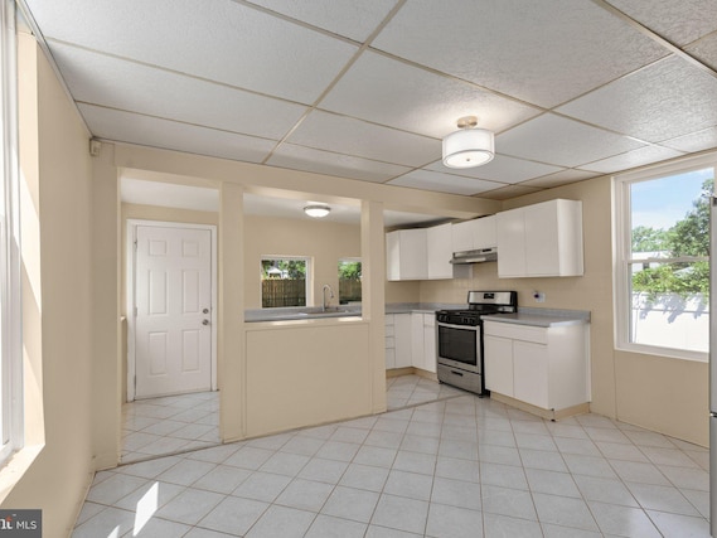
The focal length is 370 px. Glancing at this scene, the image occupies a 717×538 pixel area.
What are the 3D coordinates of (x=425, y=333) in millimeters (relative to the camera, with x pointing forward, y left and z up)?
(5232, -934, -900)

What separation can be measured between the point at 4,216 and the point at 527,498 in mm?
2965

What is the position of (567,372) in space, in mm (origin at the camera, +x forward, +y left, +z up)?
(3629, -2029, -1003)

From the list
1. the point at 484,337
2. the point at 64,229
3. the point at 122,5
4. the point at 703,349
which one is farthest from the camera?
the point at 484,337

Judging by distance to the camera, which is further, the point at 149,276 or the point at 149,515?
the point at 149,276

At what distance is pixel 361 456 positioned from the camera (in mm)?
2826

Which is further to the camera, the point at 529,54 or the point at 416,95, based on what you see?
the point at 416,95

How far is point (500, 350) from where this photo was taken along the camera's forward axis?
403 centimetres

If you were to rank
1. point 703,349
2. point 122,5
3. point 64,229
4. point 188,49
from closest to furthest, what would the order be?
point 122,5, point 188,49, point 64,229, point 703,349

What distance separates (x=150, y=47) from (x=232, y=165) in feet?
5.04

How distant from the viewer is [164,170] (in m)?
2.86

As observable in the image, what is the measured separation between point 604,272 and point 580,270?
21cm

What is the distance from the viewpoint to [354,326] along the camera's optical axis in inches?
146

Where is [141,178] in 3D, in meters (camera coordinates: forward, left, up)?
(2.92, 1.70, 0.71)

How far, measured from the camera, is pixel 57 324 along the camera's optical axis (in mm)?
1771

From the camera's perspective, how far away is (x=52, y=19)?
143 centimetres

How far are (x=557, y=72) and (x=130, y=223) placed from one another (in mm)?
4466

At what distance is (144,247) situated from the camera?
4.44 metres

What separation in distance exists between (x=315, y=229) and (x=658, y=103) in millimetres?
4370

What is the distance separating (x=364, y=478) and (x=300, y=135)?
93.7 inches

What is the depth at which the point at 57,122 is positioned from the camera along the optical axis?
5.93ft

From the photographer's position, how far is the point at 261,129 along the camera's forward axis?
248cm

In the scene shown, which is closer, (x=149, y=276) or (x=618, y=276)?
(x=618, y=276)
